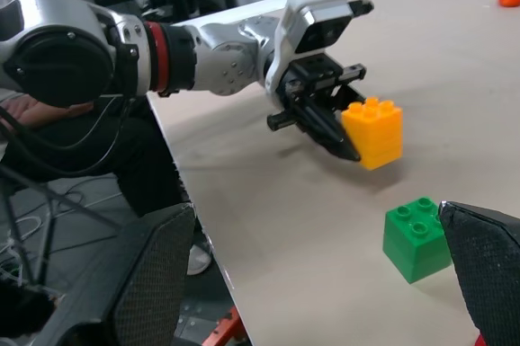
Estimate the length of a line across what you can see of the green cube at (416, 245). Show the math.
Real size ≈ 4.5 cm
Edge pixels: (401, 206), (428, 275)
Size in the image = sqrt((428 - 401)^2 + (275 - 206)^2) = 74 px
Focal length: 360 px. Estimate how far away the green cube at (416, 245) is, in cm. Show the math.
Depth = focal length * real size / size in the image = 360 * 4.5 / 74 = 21.9 cm
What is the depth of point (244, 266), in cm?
24.6
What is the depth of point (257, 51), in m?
0.328
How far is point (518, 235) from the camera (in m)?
0.072
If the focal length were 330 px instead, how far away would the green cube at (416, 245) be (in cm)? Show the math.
Depth = focal length * real size / size in the image = 330 * 4.5 / 74 = 20.1 cm
